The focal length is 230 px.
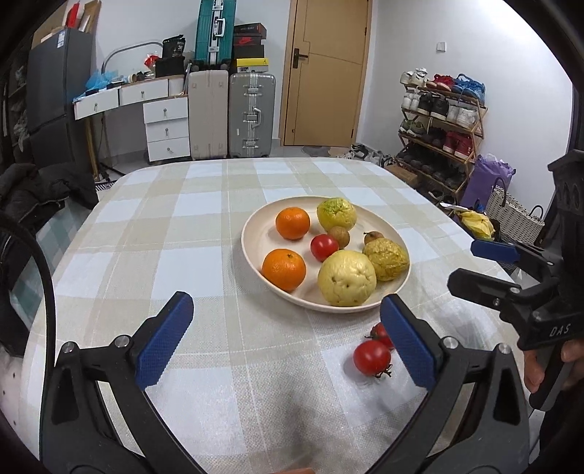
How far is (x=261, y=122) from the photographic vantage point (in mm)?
1804

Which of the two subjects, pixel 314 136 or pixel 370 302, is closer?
pixel 370 302

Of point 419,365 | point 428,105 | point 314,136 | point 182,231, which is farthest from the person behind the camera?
point 314,136

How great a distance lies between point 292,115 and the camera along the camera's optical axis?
2.636 metres

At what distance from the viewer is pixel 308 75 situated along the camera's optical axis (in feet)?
7.739

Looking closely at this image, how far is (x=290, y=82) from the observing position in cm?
235.0

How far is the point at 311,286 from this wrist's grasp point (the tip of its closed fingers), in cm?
12.8

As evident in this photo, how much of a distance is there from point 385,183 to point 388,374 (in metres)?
0.449

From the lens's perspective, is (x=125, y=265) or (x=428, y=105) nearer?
(x=125, y=265)

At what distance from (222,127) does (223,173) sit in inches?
58.99

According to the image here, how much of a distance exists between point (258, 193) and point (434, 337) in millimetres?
392

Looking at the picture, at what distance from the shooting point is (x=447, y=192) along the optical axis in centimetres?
149.2

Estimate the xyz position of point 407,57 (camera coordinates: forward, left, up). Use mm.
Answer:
(1789, -1447, 2048)

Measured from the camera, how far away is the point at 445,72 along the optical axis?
1.372 metres

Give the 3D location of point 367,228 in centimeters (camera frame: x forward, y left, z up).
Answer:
(34.0, -12.9, 0.0)

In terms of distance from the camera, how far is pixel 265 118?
1.791 metres

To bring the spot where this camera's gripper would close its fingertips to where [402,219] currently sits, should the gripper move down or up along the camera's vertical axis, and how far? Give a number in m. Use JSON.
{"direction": "up", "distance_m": 0.050}

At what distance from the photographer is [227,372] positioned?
0.530ft

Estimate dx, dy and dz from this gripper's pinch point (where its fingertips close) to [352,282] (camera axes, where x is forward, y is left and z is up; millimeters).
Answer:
(65, -61, -15)

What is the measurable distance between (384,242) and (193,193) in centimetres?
35.0

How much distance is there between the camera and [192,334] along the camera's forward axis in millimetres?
187

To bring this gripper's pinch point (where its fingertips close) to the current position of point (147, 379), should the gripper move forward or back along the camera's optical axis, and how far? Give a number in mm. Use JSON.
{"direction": "back", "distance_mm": 74}

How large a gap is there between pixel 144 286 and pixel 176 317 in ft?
0.576

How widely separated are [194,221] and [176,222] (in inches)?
1.18

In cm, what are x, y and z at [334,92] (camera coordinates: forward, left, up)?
(260.5, -65.4, 184.5)

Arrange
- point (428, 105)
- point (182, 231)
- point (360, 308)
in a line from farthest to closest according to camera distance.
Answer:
point (428, 105) → point (182, 231) → point (360, 308)

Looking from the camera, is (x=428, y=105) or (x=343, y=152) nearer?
(x=428, y=105)
